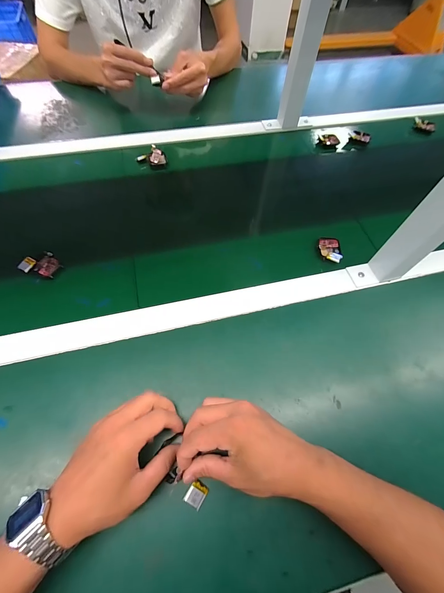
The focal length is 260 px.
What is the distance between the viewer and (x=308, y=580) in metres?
0.249

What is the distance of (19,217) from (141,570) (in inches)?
20.34

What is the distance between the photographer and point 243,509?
0.274m

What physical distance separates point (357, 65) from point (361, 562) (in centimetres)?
106.9

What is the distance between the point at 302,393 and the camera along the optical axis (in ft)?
1.095

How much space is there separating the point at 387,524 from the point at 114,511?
0.232 m

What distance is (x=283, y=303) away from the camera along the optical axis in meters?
0.390

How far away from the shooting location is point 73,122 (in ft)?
1.926

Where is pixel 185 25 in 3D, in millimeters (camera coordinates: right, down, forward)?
(-97, -712, 689)

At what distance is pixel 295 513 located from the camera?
272 mm

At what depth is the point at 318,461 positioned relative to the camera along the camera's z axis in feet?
0.797

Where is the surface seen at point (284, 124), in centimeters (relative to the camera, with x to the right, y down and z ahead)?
(14.2, -39.3, 59.9)

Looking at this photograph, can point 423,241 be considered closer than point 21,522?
No

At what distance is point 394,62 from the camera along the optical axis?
74.6cm

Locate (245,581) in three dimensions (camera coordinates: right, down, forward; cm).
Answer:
(2.3, 27.1, 24.9)

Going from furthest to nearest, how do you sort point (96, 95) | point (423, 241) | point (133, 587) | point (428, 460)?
point (96, 95), point (423, 241), point (428, 460), point (133, 587)

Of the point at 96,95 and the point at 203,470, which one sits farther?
the point at 96,95

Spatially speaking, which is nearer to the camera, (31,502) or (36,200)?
(31,502)

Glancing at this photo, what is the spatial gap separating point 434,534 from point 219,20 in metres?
1.062

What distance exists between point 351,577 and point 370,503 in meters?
0.085

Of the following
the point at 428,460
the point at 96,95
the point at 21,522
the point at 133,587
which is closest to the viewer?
the point at 21,522

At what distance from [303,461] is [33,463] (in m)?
0.287

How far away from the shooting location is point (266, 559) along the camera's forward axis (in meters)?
0.254
